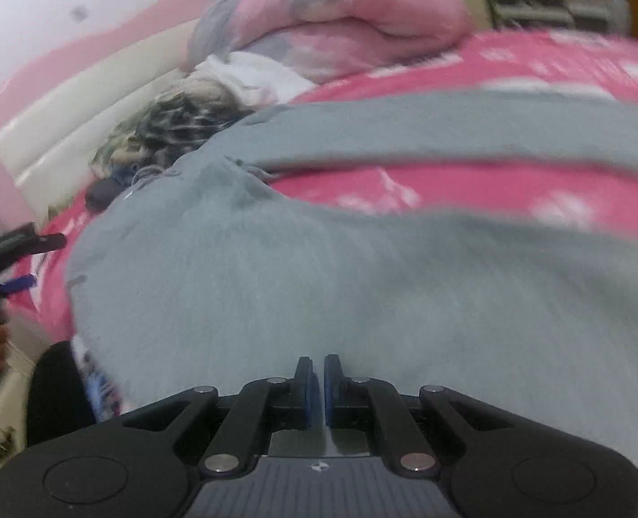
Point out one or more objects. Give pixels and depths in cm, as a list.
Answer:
- sweatshirt (323, 269): 19.5 cm

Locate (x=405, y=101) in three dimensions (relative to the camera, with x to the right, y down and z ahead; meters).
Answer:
(0.114, -0.211, 0.403)

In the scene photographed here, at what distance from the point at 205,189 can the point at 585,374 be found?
36.1cm

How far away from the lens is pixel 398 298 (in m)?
0.162

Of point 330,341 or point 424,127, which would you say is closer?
point 330,341

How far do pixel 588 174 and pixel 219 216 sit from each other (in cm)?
31.5

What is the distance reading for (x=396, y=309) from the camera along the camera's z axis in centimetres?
15.8

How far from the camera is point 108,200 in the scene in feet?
1.883

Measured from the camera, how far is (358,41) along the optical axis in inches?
25.16

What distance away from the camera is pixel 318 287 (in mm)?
187

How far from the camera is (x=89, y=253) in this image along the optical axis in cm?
36.0

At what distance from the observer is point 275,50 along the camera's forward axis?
716mm

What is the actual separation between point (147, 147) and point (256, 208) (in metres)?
0.464

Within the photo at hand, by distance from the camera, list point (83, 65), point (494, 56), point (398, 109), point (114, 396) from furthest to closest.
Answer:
point (83, 65), point (494, 56), point (398, 109), point (114, 396)

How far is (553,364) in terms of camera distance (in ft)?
0.345

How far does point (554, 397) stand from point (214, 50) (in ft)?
3.389

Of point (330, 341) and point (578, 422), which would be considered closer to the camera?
point (578, 422)

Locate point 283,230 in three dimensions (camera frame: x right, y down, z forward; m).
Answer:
(-0.025, -0.020, 0.239)
